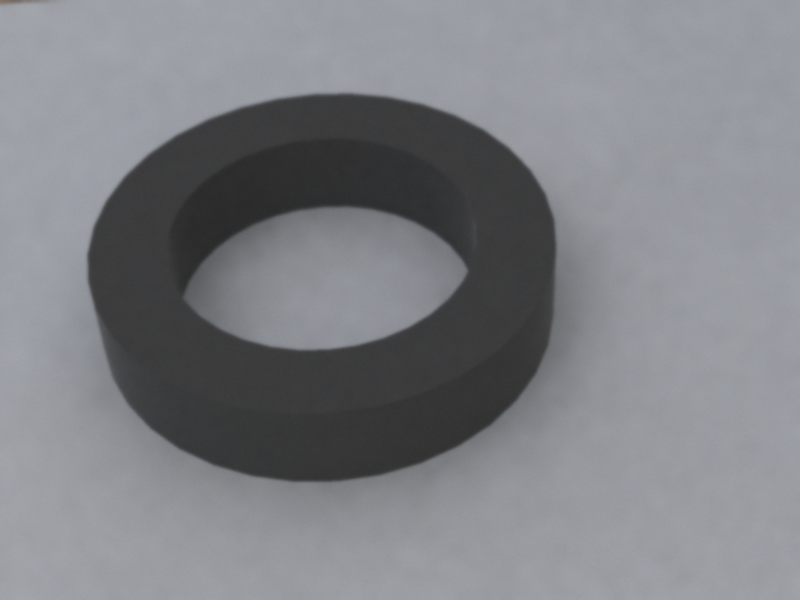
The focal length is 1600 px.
Planning a pinch grasp on the roll of tape: how wide is it?
Answer:
11.1 centimeters.
